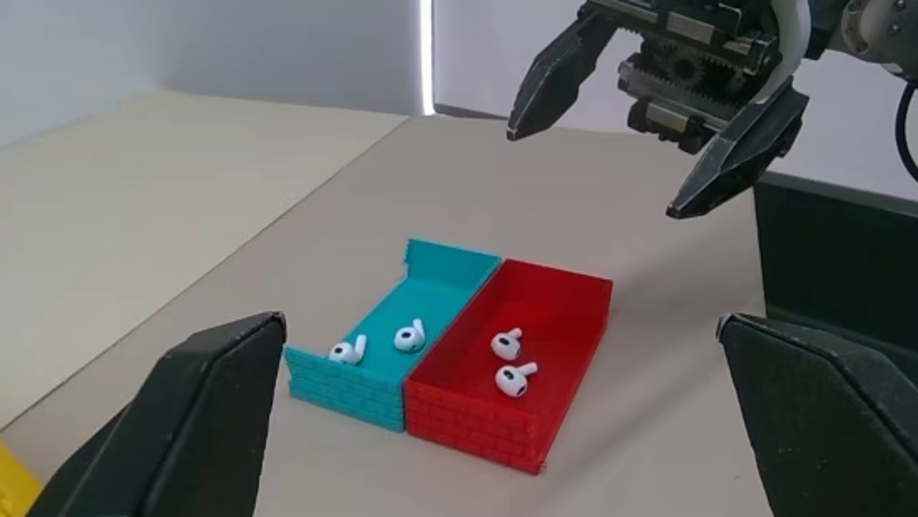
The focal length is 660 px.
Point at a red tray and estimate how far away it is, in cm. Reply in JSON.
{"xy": [561, 308], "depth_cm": 42.1}
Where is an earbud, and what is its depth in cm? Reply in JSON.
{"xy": [512, 380], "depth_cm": 34.7}
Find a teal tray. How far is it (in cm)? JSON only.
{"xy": [445, 275], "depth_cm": 45.2}
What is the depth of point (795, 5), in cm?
25.1
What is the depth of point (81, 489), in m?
0.062
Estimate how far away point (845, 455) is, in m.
0.074
